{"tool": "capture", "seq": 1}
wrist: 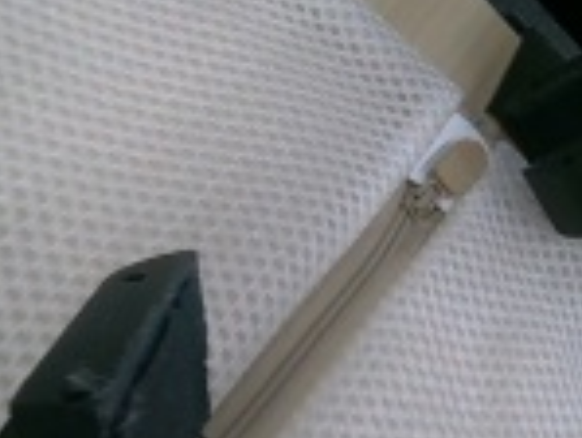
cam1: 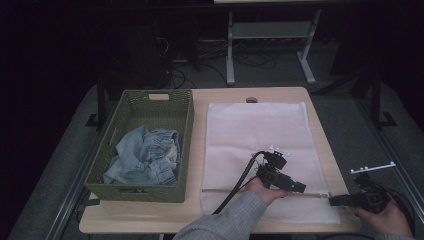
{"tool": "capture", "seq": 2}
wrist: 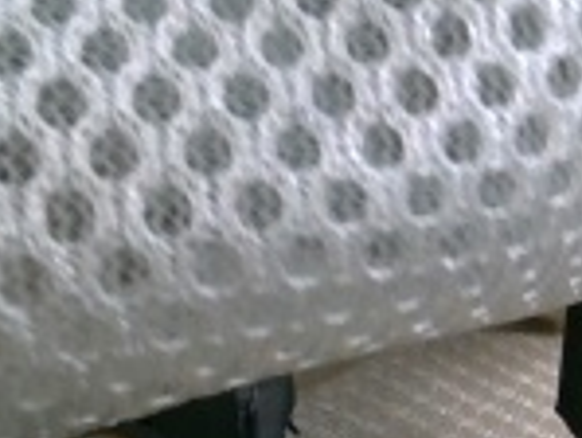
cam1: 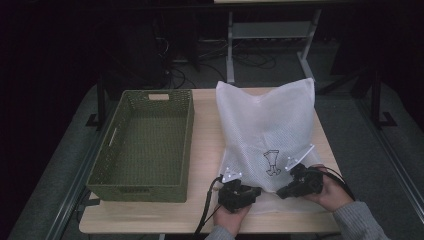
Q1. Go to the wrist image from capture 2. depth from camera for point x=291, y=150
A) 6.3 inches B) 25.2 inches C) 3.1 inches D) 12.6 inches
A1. C)

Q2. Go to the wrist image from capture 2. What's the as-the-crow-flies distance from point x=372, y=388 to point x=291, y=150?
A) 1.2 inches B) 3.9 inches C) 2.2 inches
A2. C)

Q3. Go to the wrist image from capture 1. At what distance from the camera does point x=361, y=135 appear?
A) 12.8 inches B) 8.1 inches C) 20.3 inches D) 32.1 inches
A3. B)

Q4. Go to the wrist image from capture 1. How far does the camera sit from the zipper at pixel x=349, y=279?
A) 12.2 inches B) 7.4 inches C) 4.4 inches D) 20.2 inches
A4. B)

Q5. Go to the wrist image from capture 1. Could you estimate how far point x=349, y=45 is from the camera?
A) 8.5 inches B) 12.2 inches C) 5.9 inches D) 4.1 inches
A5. A)

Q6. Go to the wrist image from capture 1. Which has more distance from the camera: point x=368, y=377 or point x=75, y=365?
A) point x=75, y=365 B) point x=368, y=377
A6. B)

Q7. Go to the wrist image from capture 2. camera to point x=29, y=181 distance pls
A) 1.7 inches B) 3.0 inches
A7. B)

